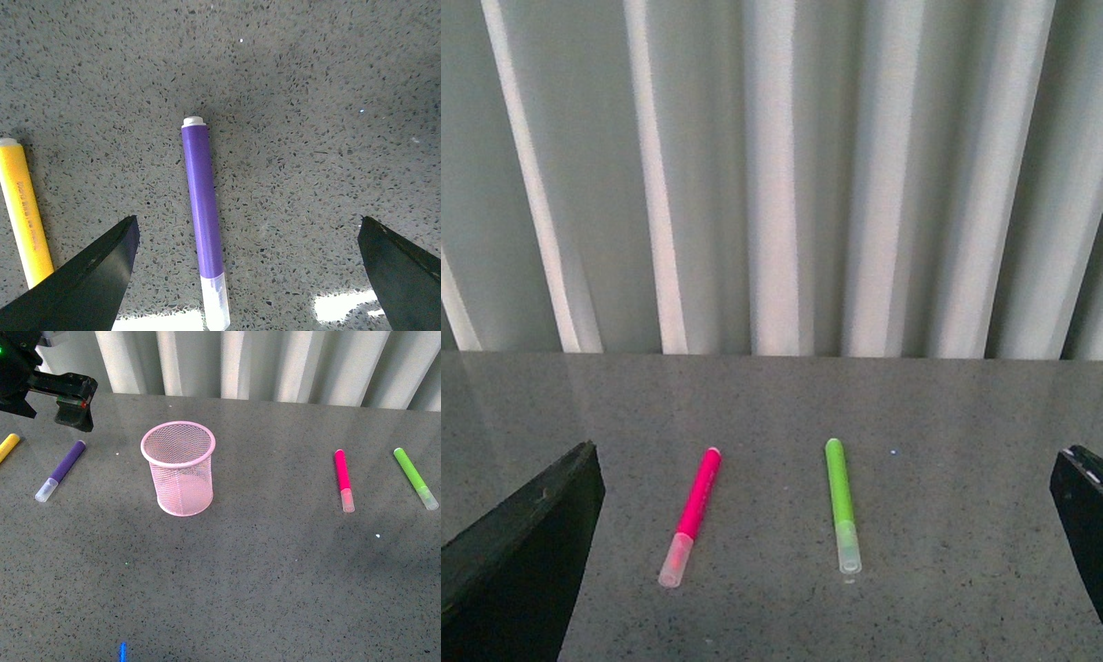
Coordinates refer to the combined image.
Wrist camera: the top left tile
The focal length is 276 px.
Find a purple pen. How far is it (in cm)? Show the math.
Position in the image: (202, 217)
Edges: (193, 225), (218, 222)
Span in the image = √((218 - 193)² + (225 - 222)²) = 25 px
Physical span ≈ 1.5 cm
Depth = focal length × physical span / span in the image = 276 × 1.5 / 25 = 16.6 cm
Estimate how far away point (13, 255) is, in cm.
18.5
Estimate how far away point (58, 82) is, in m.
0.177
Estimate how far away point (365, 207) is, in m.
0.166
